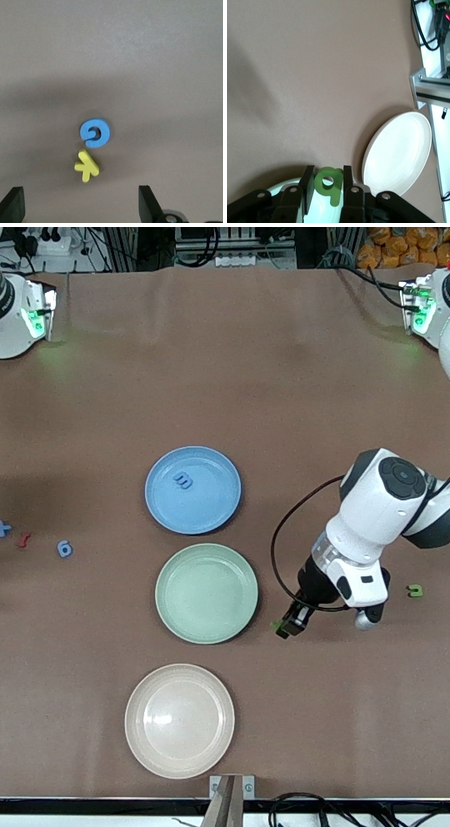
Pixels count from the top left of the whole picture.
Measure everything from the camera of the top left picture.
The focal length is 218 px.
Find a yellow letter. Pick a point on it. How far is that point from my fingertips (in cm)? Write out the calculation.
Where the fingertips would meet: pixel (81, 191), depth ≈ 16.4 cm
Yellow letter: pixel (86, 166), depth ≈ 23.9 cm
Forward = object depth - fingertip depth = 23.9 - 16.4 = 7.5 cm
Right of the fingertips ≈ 0.0 cm
Down from the fingertips ≈ 0.0 cm
Distance = √(forward² + right² + down²) = √(7.5² + 0.0² + 0.0²) = 7.5 cm
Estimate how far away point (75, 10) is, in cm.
21.3
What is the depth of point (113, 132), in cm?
23.8
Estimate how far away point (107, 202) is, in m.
0.256
